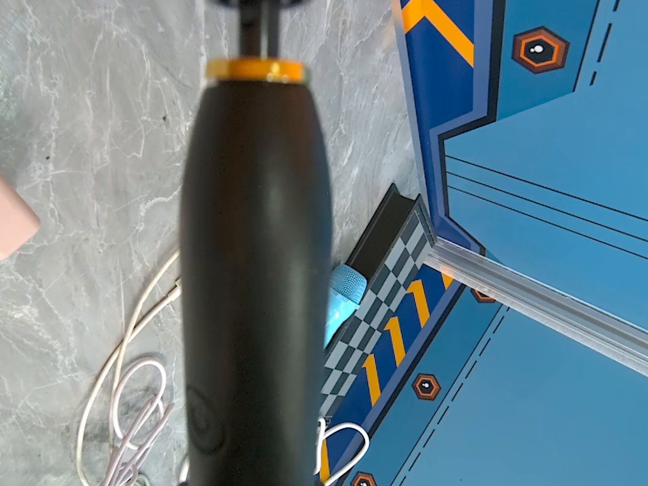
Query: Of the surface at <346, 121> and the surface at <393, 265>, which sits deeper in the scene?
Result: surface at <393, 265>
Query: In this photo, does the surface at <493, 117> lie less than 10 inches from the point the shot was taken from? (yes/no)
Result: no
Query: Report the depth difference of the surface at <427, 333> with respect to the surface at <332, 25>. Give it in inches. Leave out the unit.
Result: 18.2
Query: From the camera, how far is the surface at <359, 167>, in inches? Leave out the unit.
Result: 18.0
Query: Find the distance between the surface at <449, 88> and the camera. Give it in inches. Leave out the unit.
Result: 19.8
